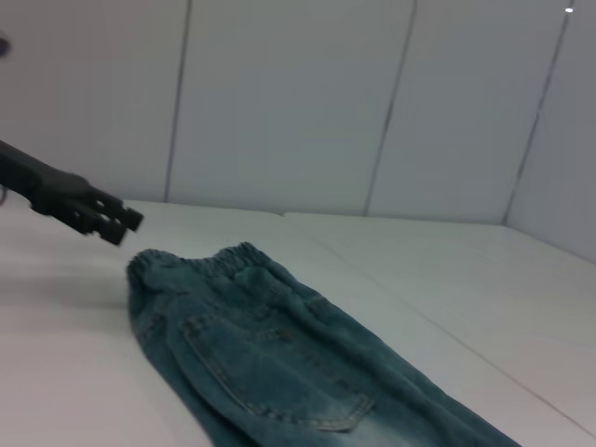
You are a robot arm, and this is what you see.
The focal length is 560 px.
Prompt: Tell me the distance from the camera to the pale panelled wall at [299, 92]. Give it in cm.
Response: 91.5cm

Prompt: Which is closer: the shorts at [270, 354], the waist at [205, 266]?
Response: the shorts

Prompt: Give me the direct distance from the shorts at [270, 354] to pixel [547, 146]. Give it in cm.
Response: 96.4cm

Prompt: Depth estimate for pixel [575, 269], please. Give it in cm.
Response: 106.1cm

Prompt: which one closer to camera, pixel [547, 146] or pixel [427, 352]?
Response: pixel [427, 352]

